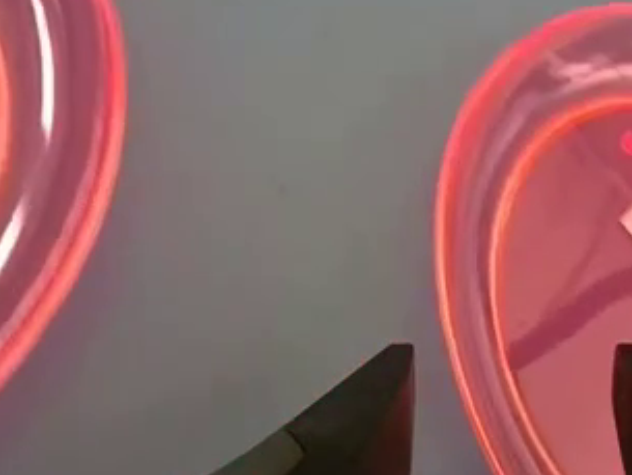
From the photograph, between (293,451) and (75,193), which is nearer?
(293,451)

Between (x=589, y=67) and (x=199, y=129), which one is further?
(x=589, y=67)

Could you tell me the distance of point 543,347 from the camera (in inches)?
5.31

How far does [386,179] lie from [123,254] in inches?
1.99

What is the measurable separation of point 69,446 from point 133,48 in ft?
0.227

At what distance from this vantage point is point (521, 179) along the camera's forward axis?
0.149m

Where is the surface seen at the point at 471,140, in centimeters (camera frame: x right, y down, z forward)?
(3.5, -2.2, 14.6)

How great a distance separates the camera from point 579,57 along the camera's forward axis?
16.1 cm

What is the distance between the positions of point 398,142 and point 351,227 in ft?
0.076

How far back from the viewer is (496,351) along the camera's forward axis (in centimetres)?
13.1

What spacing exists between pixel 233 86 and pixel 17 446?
71 millimetres

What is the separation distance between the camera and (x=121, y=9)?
0.434ft

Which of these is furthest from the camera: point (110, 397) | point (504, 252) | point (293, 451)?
point (504, 252)

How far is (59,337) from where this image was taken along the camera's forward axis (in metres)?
0.112

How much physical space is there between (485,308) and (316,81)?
58 millimetres

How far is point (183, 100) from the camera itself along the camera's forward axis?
130 mm

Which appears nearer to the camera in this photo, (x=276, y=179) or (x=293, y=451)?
(x=293, y=451)

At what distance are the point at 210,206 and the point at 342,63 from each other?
43mm

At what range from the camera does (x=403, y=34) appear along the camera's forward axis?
150 mm

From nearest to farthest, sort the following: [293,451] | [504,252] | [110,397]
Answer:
[293,451]
[110,397]
[504,252]

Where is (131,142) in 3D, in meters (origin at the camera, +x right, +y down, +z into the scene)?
(-0.031, -0.017, 0.125)

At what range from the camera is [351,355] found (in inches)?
4.77

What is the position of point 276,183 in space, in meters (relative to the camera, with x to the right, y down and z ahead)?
(-0.007, -0.010, 0.129)
